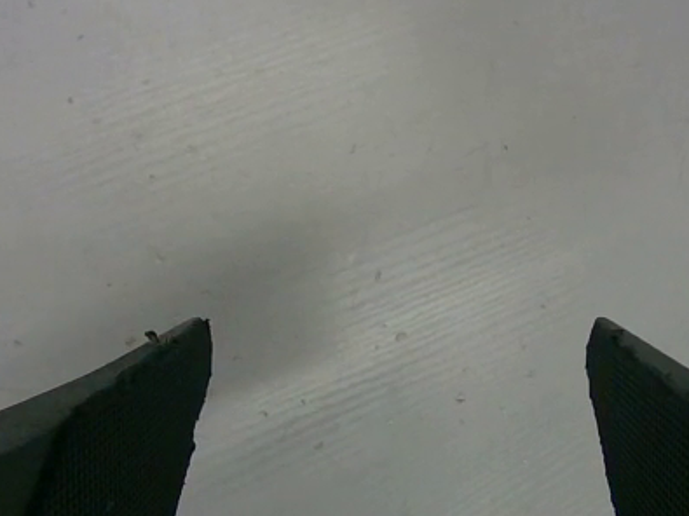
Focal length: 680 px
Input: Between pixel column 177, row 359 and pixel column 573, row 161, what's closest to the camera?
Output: pixel column 177, row 359
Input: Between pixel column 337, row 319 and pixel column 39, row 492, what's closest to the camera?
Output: pixel column 39, row 492
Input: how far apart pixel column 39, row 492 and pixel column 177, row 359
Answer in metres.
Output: 0.048
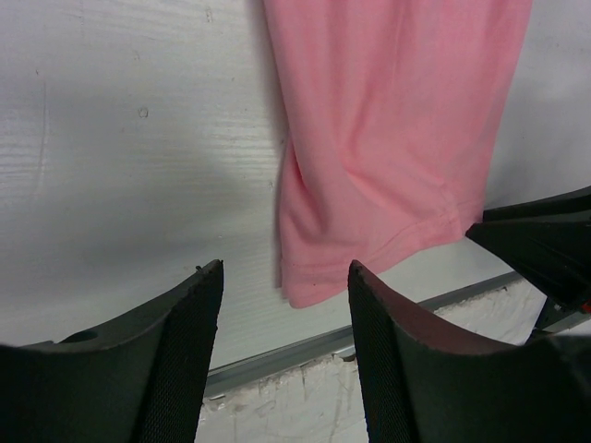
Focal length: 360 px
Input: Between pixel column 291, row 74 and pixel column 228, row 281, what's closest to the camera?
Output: pixel column 291, row 74
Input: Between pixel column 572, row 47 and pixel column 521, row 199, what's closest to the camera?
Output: pixel column 572, row 47
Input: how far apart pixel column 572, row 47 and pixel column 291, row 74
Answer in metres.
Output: 0.242
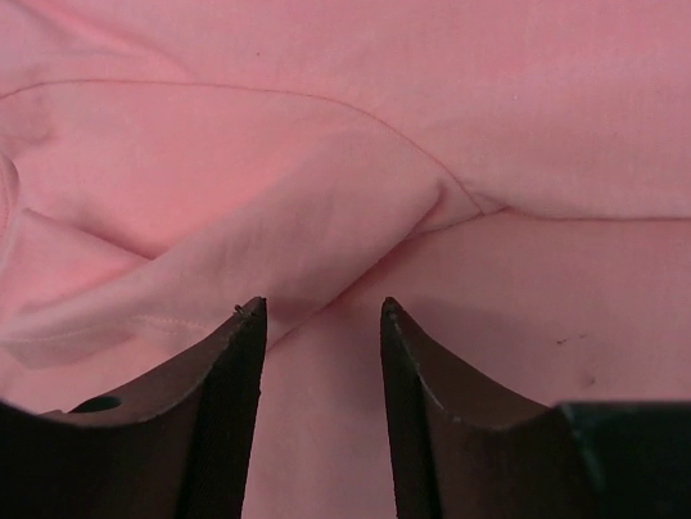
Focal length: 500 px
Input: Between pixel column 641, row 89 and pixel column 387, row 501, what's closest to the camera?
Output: pixel column 641, row 89
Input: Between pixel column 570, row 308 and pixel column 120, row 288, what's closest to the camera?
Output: pixel column 570, row 308
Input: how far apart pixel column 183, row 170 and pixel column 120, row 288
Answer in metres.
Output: 0.048
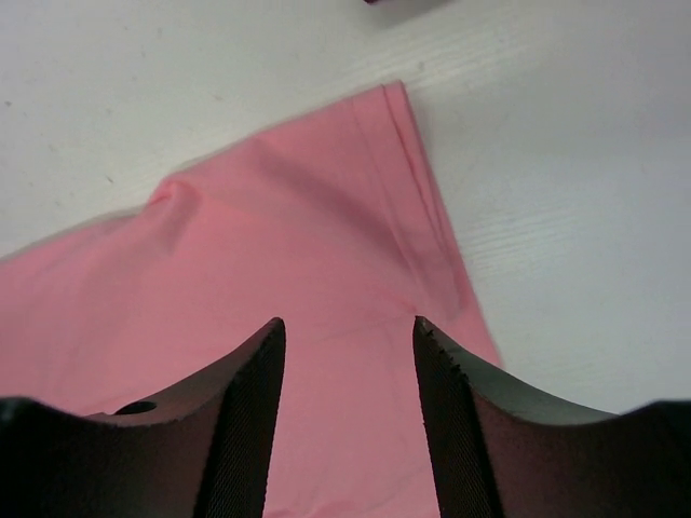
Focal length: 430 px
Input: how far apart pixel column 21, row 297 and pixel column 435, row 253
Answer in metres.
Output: 0.290
